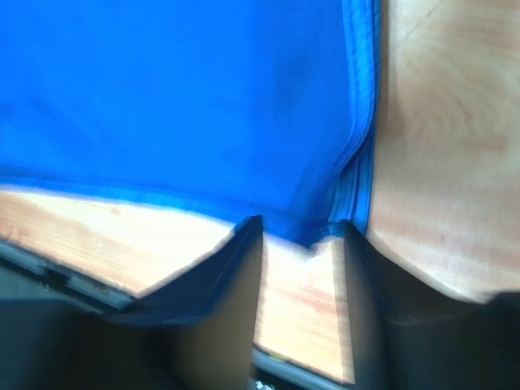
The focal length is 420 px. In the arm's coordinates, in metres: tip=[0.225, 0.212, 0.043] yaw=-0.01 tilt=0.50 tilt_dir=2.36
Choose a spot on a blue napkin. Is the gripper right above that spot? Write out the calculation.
Blue napkin: at (146, 73)
Going straight down, the gripper lands at: (322, 191)
Gap right in the image ≈ -0.076 m
Gap up in the image ≈ 0.041 m
Image right, in the arm's axes = (cos(yaw), sin(yaw)) = (cos(-0.01), sin(-0.01)) = (1.000, -0.010)
Image up, in the arm's axes = (-sin(yaw), cos(yaw)) = (0.010, 1.000)
Move = gap right × image right + gap up × image up = -0.076 × (1.000, -0.010) + 0.041 × (0.010, 1.000) = (-0.076, 0.042) m
Goal = tip + move = (0.225, 0.212) + (-0.076, 0.042) = (0.149, 0.254) m
Distance to move = √((-0.076)² + 0.042²) = 0.087 m
Lined up (within 0.02 m)? 0.087 ≥ 0.02, so no
